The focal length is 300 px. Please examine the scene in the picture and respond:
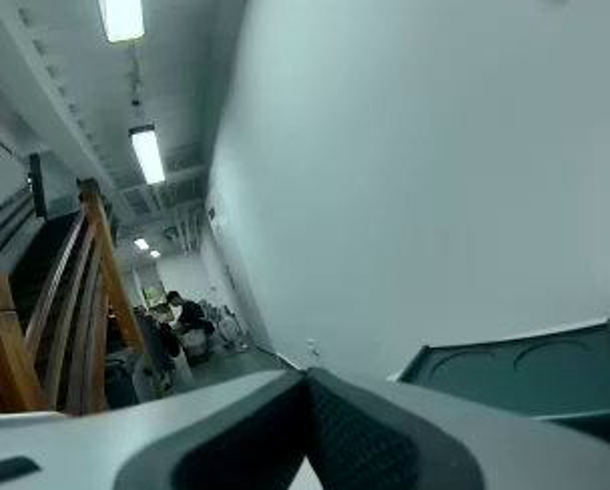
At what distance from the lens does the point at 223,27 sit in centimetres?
148.8

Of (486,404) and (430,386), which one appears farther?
(430,386)

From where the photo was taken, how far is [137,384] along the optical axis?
1.98 metres

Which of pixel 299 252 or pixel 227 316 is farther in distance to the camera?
pixel 227 316

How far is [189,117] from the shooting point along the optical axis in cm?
269.8

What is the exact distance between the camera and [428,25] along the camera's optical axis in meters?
0.50

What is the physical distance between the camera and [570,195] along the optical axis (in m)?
0.39

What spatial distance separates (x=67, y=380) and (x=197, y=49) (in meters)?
2.21

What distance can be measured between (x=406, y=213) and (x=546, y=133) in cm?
40.5

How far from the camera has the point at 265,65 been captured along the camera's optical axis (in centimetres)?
118.8

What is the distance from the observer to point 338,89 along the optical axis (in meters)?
0.83

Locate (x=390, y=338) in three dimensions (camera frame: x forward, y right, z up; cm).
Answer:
(103.2, 29.9, -33.1)

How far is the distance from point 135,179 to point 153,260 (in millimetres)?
1311

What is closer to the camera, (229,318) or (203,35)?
(203,35)

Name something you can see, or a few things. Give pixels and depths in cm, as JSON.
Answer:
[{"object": "box", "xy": [528, 372], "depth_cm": 26.1}]

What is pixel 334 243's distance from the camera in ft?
3.88

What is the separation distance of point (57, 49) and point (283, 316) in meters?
2.32

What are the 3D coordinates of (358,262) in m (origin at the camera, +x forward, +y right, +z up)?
(1.070, 0.189, -0.062)
